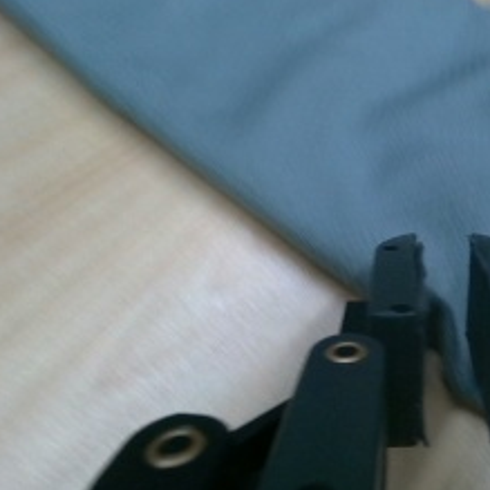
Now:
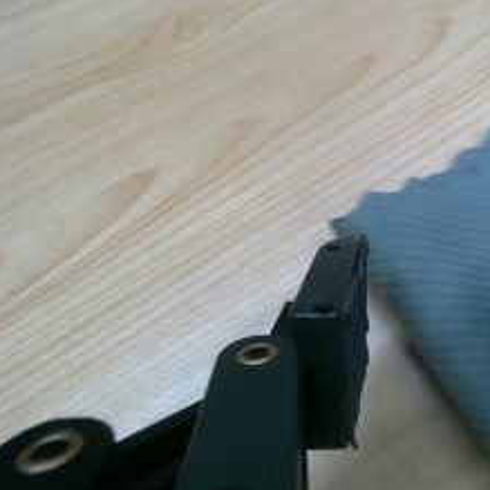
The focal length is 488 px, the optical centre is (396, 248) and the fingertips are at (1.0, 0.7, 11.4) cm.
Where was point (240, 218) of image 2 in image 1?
out of view
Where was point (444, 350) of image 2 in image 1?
[18, 1]
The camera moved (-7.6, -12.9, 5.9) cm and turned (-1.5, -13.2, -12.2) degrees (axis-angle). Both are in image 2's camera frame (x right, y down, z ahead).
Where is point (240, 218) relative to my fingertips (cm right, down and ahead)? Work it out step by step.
Match in image 1: out of view, so can't triangulate
Estimated depth ≈ 14.5 cm
Right of the camera = (x - centre x) × depth / focal length = (240 - 396) × 14.5 / 488 = -4.6 cm
Down from the camera = (y - centre y) × depth / focal length = (218 - 248) × 14.5 / 488 = -0.9 cm
Offset = (right, down, depth) - fingertips = (-4.6, -0.9, 14.5) - (1.0, 0.7, 11.4) = (-5.6, -1.6, 3.1) cm
Between the fingers? no
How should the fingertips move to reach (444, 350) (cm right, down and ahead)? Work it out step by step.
Match in image 1: (18, 1)
Lens distortion: small
Corrected for the turn = (18, 1) rotated by (1.5, 13.2, 12.2) degrees = (221, -39)
Disparity in y = -39 - 350 = -389 px
Pixels from centre = -39 - 248 = -287 px
Depth = (focal length × move down - pixels from centre × move ahead) / disparity = (488 × (-12.9) - (-287) × 5.9) / (-389) = (-6295.2 - (-1693.3)) / (-389) = -4601.9 / (-389) = 11.8 cm
Right of the camera = (x - centre x) × depth / focal length = (444 - 396) × 11.8 / 488 = 1.2 cm
Down from the camera = (y - centre y) × depth / focal length = (350 - 248) × 11.8 / 488 = 2.5 cm
Offset = (right, down, depth) - fingertips = (1.2, 2.5, 11.8) - (1.0, 0.7, 11.4) = (0.2, 1.8, 0.4) cm
Between the fingers? no
